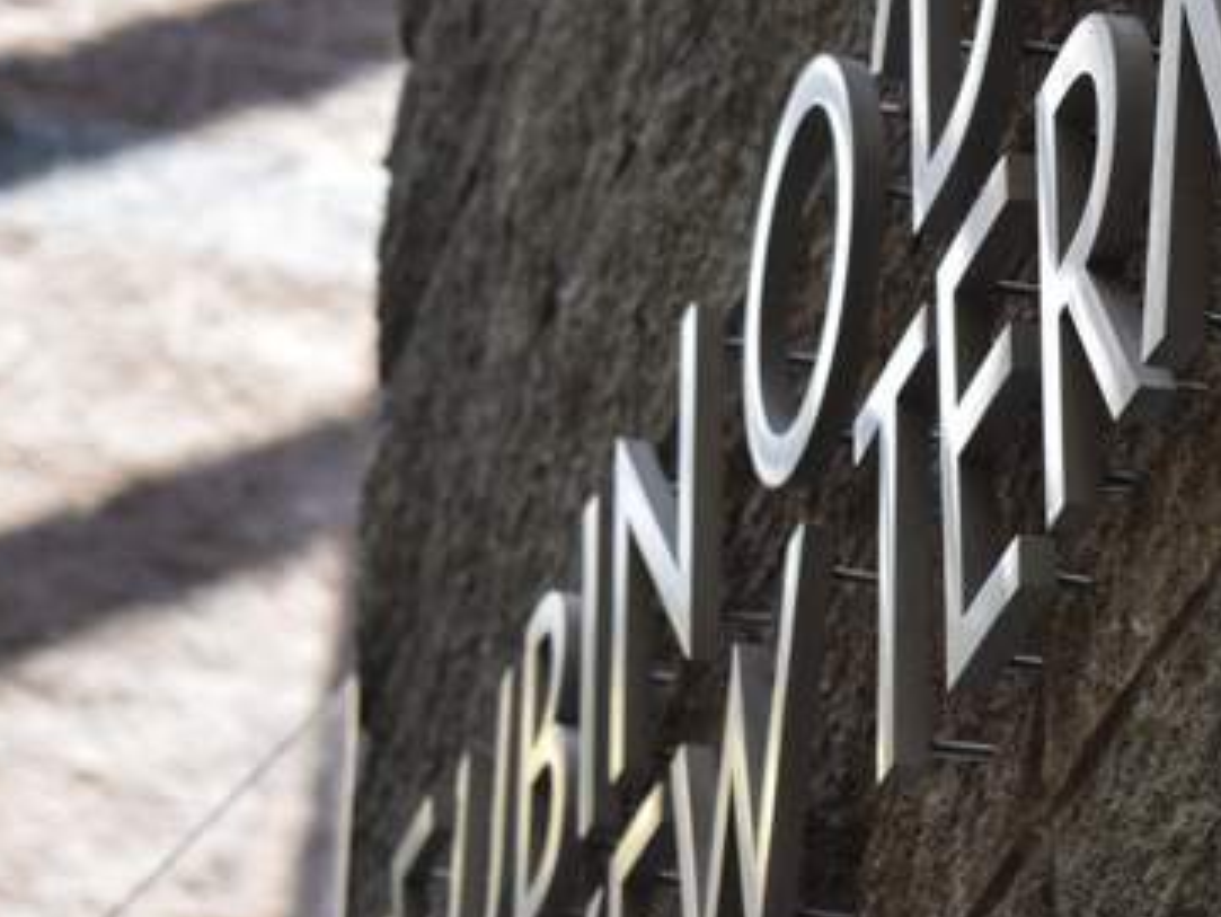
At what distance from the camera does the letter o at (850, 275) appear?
about 2.856 m
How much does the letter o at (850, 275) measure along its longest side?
about 0.250 m
